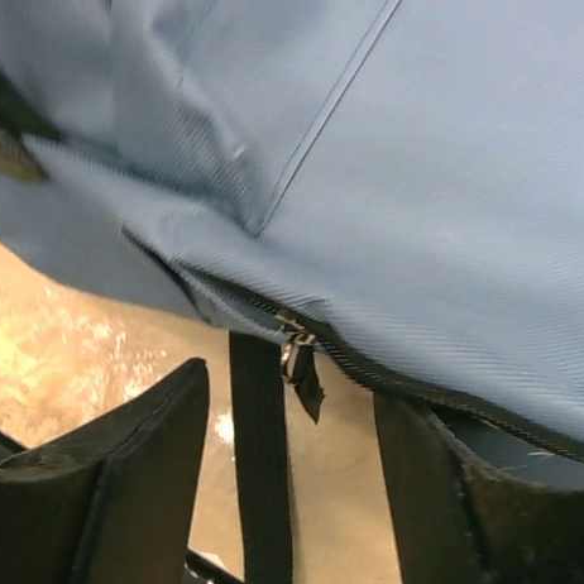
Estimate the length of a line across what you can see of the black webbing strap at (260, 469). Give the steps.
Real size ≈ 2.5 cm
Edge pixels: (236, 471), (288, 467)
Size in pixels = sqrt((288 - 236)^2 + (471 - 467)^2) = 52 px
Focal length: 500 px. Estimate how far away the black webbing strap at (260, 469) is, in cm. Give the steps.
Distance from the camera = focal length * real size / size in pixels = 500 * 2.5 / 52 = 24.0 cm
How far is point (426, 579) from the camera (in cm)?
9.2
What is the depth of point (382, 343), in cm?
11.6
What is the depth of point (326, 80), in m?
0.143
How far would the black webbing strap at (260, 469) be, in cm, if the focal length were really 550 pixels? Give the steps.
Distance from the camera = focal length * real size / size in pixels = 550 * 2.5 / 52 = 26.4 cm
